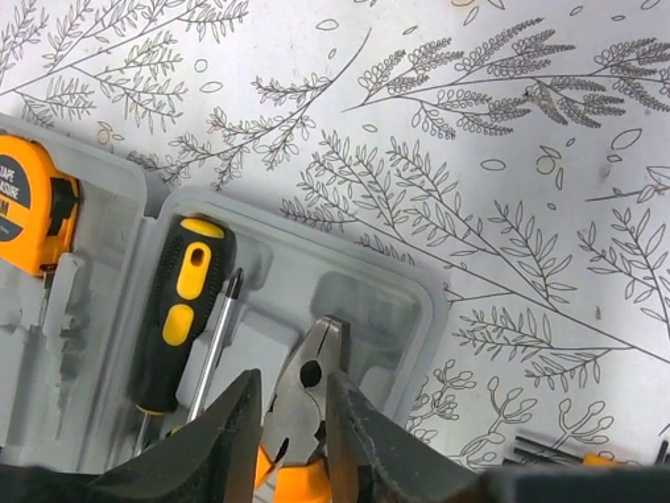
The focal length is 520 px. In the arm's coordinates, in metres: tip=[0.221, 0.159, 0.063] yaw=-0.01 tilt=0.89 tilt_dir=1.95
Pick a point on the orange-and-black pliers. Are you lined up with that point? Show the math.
Orange-and-black pliers: at (292, 452)
Spot straight below the gripper: (348, 361)
Gap right in the picture ≈ -0.018 m
Gap up in the picture ≈ -0.033 m
Picture right, in the arm's axes = (cos(yaw), sin(yaw)) = (cos(-0.01), sin(-0.01)) = (1.000, -0.010)
Picture up, in the arm's axes = (-sin(yaw), cos(yaw)) = (0.010, 1.000)
Move = gap right * picture right + gap up * picture up = -0.018 * (1.000, -0.010) + (-0.033) * (0.010, 1.000) = (-0.018, -0.033) m
Target = tip + move = (0.221, 0.159) + (-0.018, -0.033) = (0.203, 0.126) m
Distance to move = sqrt((-0.018)^2 + (-0.033)^2) = 0.038 m
Lined up (within 0.02 m)? 0.038 >= 0.02, so no
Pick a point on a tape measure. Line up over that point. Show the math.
Tape measure: at (21, 203)
Spot straight below the gripper: (348, 361)
Gap right in the picture ≈ -0.153 m
Gap up in the picture ≈ 0.065 m
Picture right, in the arm's axes = (cos(yaw), sin(yaw)) = (cos(-0.01), sin(-0.01)) = (1.000, -0.010)
Picture up, in the arm's axes = (-sin(yaw), cos(yaw)) = (0.010, 1.000)
Move = gap right * picture right + gap up * picture up = -0.153 * (1.000, -0.010) + 0.065 * (0.010, 1.000) = (-0.152, 0.067) m
Target = tip + move = (0.221, 0.159) + (-0.152, 0.067) = (0.069, 0.226) m
Distance to move = sqrt((-0.152)^2 + 0.067^2) = 0.166 m
Already lined up (within 0.02 m)? 0.166 >= 0.02, so no
